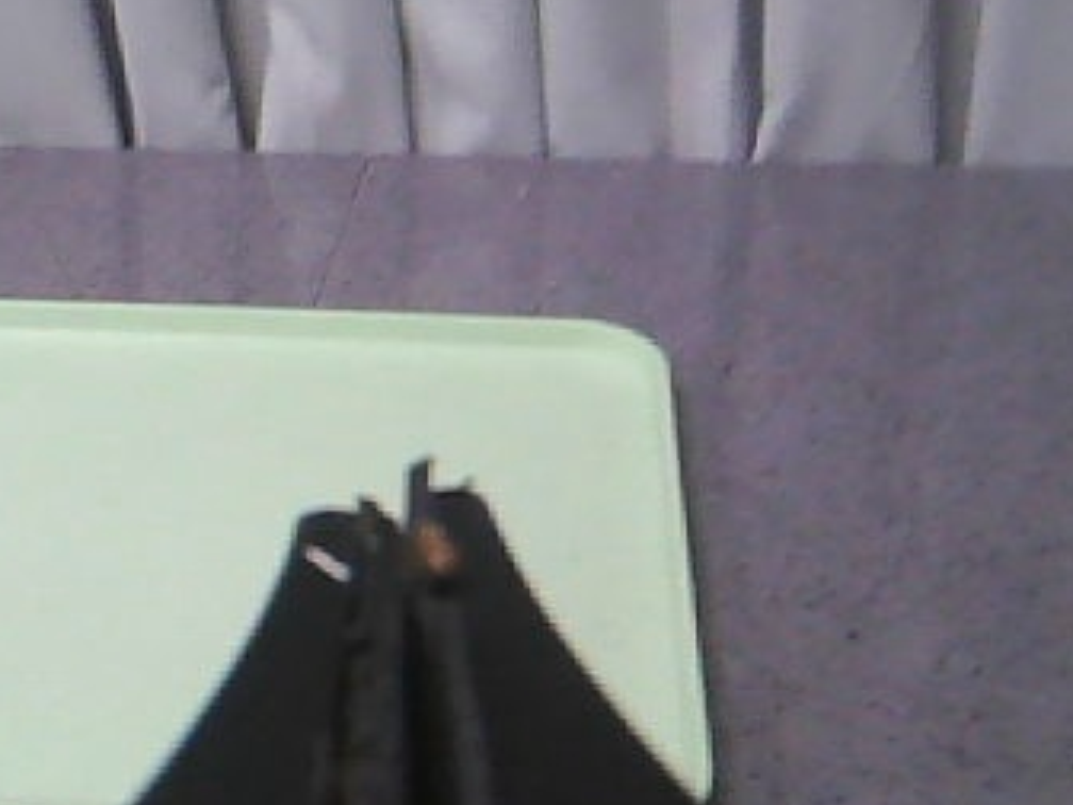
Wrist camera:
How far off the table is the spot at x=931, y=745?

About 0 mm

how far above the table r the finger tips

About 223 mm

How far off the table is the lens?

About 298 mm

